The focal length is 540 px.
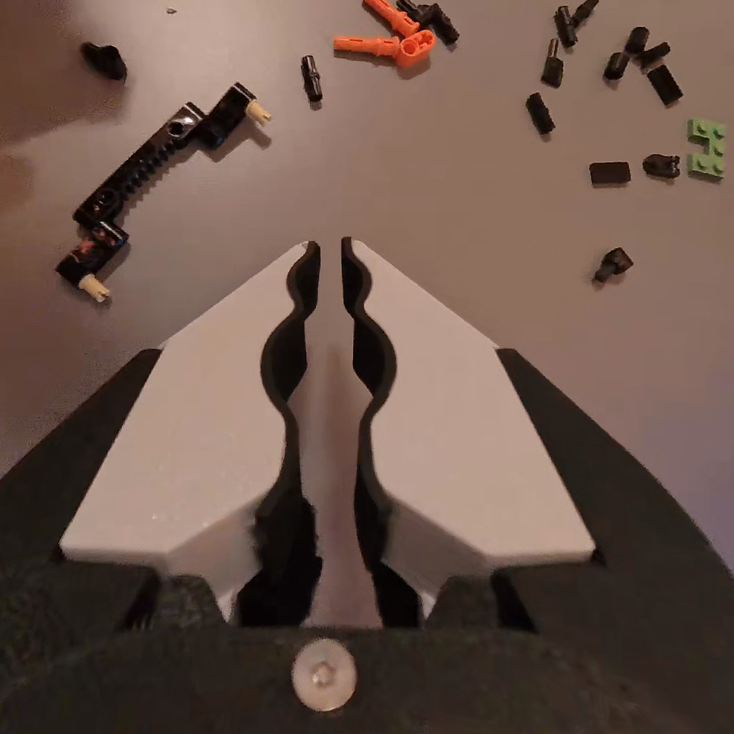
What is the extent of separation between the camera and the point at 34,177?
0.535 ft

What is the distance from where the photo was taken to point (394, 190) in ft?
0.64

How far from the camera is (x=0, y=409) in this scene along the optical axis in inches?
6.30

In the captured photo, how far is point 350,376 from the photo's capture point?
0.618ft

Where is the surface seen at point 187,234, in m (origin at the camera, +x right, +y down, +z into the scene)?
(-0.062, -0.047, 0.175)

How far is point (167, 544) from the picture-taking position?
0.07 meters

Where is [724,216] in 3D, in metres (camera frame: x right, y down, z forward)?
(0.147, -0.066, 0.231)

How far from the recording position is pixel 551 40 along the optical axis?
0.701 ft

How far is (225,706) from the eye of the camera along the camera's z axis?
0.167 ft

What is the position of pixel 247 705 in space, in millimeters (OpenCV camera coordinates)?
(-11, 29, 51)

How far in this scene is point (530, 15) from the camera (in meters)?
0.21

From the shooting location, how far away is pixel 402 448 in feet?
0.26
